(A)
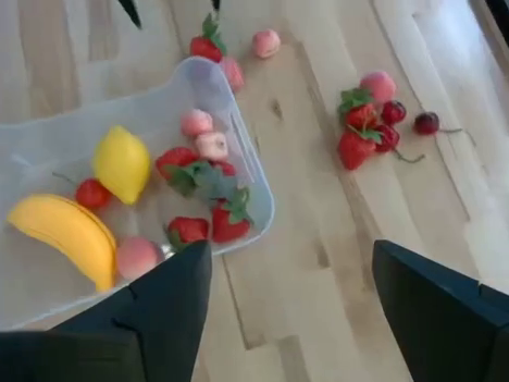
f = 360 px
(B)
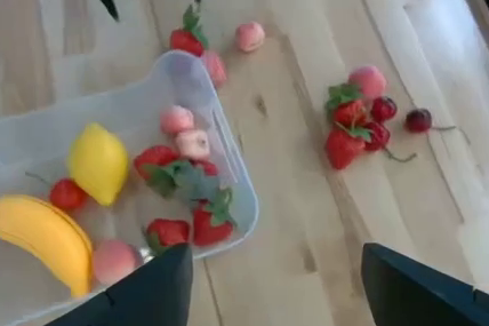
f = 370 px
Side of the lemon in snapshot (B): left.
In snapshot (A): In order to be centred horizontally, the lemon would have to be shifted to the right.
